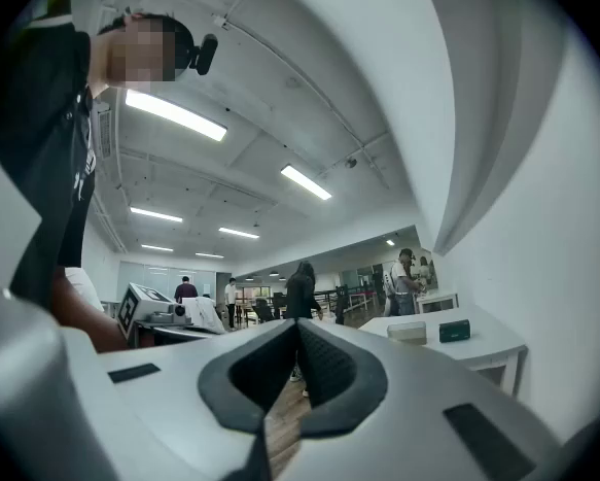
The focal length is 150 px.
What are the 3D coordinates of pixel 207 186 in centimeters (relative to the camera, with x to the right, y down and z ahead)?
(-218.1, -127.6, 322.5)

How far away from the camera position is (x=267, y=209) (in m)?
4.43

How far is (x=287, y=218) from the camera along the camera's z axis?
16.657 feet

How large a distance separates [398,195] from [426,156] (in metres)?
2.79

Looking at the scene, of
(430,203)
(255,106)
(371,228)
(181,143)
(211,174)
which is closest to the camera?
(430,203)

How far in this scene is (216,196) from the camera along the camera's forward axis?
11.863 ft

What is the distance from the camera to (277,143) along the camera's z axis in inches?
90.98

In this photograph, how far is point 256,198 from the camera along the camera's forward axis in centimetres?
380.8

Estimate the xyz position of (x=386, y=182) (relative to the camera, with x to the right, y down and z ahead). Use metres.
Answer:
(1.880, -1.257, 3.018)

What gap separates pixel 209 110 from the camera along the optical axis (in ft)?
5.15

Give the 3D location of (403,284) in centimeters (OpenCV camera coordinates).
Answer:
(166.5, 70.1, 216.0)

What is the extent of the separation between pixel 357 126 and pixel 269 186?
2.23m

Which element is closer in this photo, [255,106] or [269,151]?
[255,106]

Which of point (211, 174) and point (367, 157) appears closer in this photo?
point (367, 157)

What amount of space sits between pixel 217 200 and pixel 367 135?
146.87 inches

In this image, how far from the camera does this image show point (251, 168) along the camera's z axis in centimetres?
280.3

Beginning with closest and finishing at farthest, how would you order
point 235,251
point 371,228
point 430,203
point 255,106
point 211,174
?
point 430,203 < point 255,106 < point 211,174 < point 371,228 < point 235,251

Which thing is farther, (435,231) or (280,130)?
(280,130)

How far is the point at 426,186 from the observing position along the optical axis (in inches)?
44.97

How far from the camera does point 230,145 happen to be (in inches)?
87.42

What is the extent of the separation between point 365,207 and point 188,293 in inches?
193.95

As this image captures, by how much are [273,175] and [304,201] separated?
1274 mm

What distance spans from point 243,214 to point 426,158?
4.66 metres
